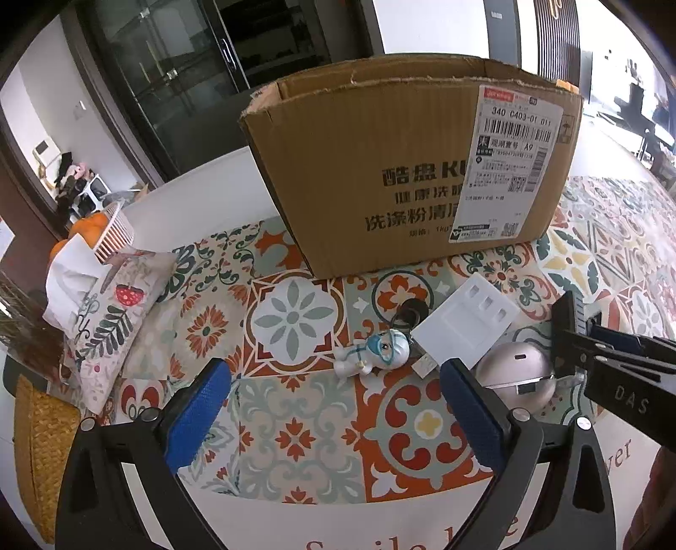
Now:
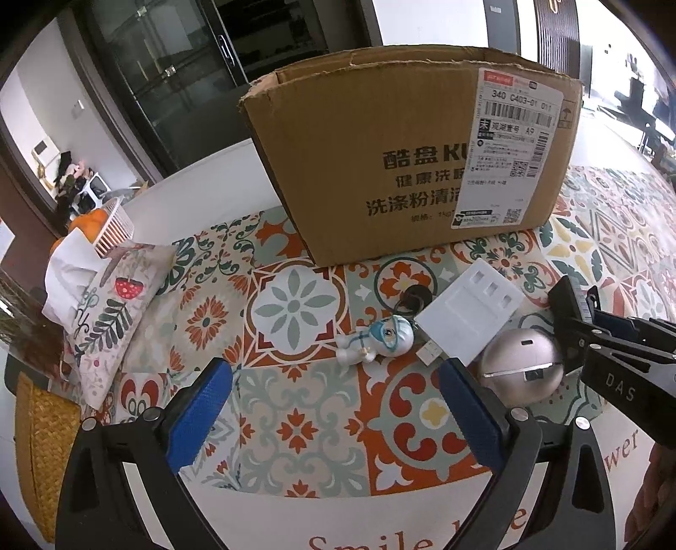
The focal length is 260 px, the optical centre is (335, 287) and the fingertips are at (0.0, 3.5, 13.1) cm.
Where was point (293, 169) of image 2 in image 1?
[292, 185]
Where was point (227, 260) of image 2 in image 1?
[227, 269]
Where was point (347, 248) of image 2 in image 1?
[346, 261]
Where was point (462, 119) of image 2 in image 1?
[461, 136]
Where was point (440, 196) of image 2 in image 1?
[438, 211]
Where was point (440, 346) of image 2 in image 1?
[435, 360]
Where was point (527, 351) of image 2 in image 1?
[520, 365]
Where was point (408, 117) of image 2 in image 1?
[407, 135]
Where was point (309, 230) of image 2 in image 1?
[308, 243]
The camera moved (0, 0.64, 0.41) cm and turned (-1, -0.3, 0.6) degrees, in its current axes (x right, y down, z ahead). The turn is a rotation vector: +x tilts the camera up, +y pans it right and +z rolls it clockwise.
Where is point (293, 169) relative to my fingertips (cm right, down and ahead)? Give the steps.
In image 1: (292, 185)
Lens distortion: too large to triangulate
Depth ≈ 14.2 cm
Right of the camera ≈ -2.5 cm
Down from the camera ≈ -7.0 cm
Offset = (right, down, depth) - fingertips = (-2.5, -7.0, 14.2) - (0.0, 3.5, 13.1) = (-2.5, -10.5, 1.1) cm
Between the fingers? no
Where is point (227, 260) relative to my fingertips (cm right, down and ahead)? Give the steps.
In image 1: (227, 269)
Lens distortion: small
With the camera's turn undone = (227, 269) rotated by (1, 0.3, -0.6) degrees = (228, 266)
Parallax in y = 266 - 260 = 6 px, too small to triangulate
Depth ≈ 26.9 cm
Right of the camera ≈ -11.9 cm
Down from the camera ≈ -3.0 cm
Offset = (right, down, depth) - fingertips = (-11.9, -3.0, 26.9) - (0.0, 3.5, 13.1) = (-11.9, -6.5, 13.8) cm
Between the fingers? no
